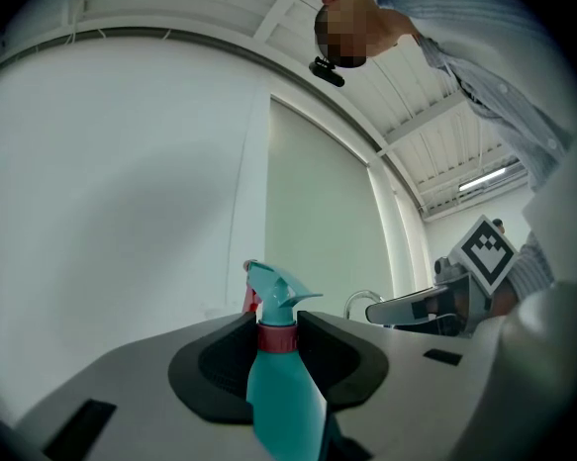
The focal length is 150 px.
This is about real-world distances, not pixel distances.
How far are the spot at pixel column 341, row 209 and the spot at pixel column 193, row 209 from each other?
964 millimeters
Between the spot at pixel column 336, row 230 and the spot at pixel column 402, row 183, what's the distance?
2367 millimeters
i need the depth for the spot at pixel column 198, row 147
366 millimeters
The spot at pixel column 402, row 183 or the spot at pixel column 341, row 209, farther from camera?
The spot at pixel column 402, row 183
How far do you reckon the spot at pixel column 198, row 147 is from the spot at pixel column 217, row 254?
323 millimeters
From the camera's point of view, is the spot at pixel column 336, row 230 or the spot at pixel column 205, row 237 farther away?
The spot at pixel column 336, row 230
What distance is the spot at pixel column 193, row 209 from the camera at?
311 millimeters
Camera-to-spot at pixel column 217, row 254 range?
312 millimeters
